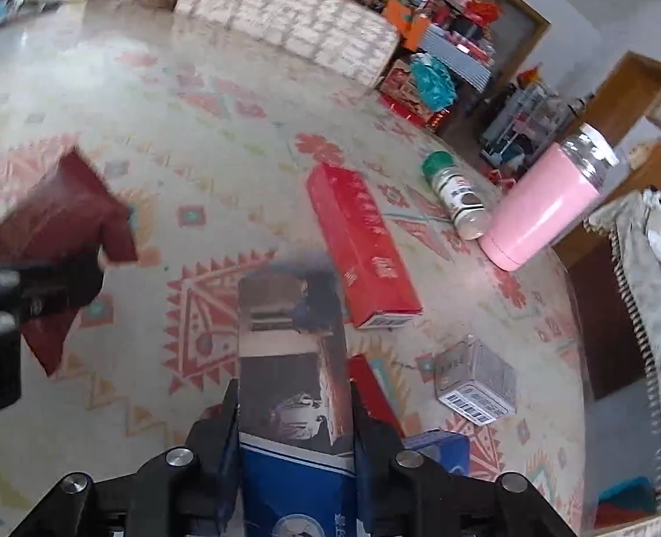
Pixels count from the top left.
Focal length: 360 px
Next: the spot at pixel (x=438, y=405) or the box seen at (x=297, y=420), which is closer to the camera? The box seen at (x=297, y=420)
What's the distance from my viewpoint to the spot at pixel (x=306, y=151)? 30.8 centimeters
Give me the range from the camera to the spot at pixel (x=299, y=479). 8.2 centimeters
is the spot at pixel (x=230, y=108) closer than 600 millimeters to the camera Yes
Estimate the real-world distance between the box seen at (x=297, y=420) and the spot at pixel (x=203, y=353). 8.6 centimeters
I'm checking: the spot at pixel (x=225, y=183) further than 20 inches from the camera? No
